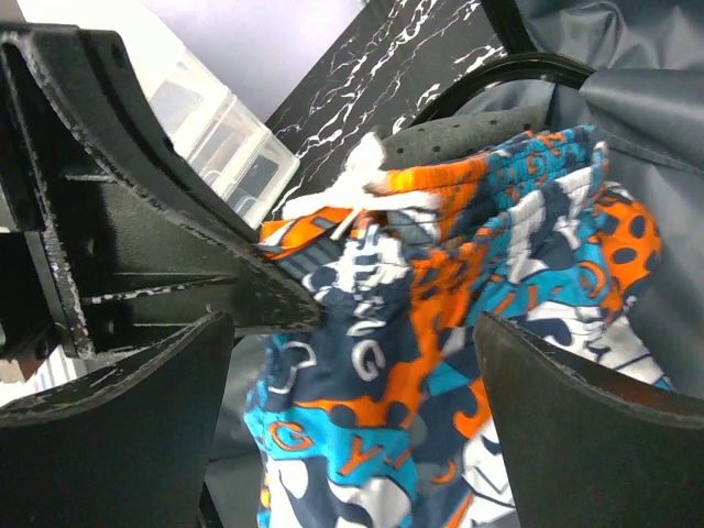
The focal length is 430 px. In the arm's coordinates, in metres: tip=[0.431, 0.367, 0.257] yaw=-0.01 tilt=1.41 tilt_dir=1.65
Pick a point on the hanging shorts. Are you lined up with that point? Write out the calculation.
Hanging shorts: pixel (407, 375)
Spot straight below the gripper: (363, 333)
Offset right in the image ≈ 0.003 m
Offset up in the image ≈ -0.007 m
Image right, in the arm's axes = (cos(yaw), sin(yaw)) = (cos(-0.01), sin(-0.01)) = (1.000, -0.010)
Image up, in the arm's axes = (-sin(yaw), cos(yaw)) = (0.010, 1.000)
Move = offset right * image right + offset up * image up = 0.003 * (1.000, -0.010) + (-0.007) * (0.010, 1.000) = (0.003, -0.007) m
New position = tip + move = (0.431, 0.367) + (0.003, -0.007) = (0.434, 0.360) m
Distance to move = sqrt(0.003^2 + (-0.007)^2) = 0.008 m
Lined up (within 0.02 m)? 0.008 < 0.02, so yes
